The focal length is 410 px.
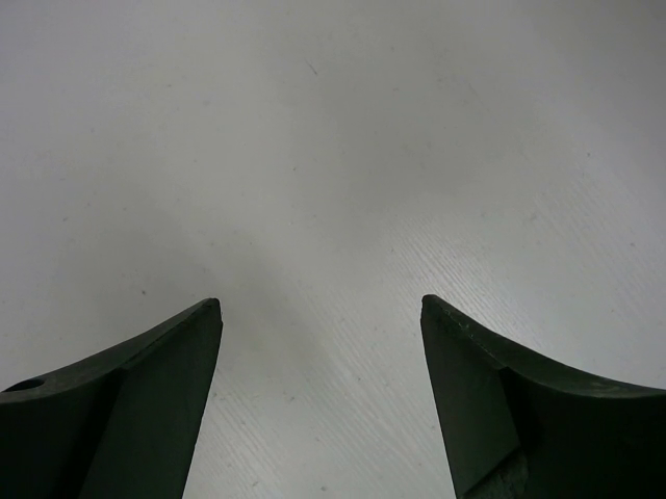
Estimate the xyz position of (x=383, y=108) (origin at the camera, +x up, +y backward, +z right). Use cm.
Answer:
(11.1, -31.7, 3.7)

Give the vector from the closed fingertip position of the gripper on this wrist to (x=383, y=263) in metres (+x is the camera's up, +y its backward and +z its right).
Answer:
(0.011, -0.158, 0.041)

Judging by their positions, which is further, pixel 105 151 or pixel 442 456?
pixel 105 151

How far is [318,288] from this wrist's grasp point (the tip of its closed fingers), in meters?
0.158

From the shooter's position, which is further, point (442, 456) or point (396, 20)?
point (396, 20)

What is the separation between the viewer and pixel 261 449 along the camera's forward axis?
29.7 centimetres

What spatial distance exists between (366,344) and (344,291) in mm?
42

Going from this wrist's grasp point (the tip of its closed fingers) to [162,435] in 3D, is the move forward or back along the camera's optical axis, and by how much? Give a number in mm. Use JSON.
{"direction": "back", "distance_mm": 50}

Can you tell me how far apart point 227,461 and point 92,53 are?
13.08 inches

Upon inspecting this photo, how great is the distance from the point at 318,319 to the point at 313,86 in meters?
0.179

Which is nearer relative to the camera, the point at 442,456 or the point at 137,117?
the point at 442,456

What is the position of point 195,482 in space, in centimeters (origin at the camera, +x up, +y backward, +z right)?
(-16.8, -29.6, -10.2)

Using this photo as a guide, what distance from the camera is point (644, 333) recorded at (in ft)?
0.986

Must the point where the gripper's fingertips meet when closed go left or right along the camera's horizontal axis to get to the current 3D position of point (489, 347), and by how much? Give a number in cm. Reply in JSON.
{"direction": "right", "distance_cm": 4.1}

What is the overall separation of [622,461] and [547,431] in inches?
0.46

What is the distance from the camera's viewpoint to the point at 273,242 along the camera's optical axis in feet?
1.016

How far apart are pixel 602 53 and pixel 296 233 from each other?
0.277m

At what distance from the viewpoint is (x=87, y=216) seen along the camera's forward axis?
0.313 m

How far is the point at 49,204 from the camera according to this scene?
31.4 cm

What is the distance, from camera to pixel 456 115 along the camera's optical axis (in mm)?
316

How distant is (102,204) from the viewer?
0.314m

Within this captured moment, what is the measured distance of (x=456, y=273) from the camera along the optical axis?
0.306 meters

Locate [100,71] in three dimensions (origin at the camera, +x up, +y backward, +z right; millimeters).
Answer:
(144, -323, -186)

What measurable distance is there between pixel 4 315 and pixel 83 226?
8.9 cm

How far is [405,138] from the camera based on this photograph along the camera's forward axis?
0.315 m
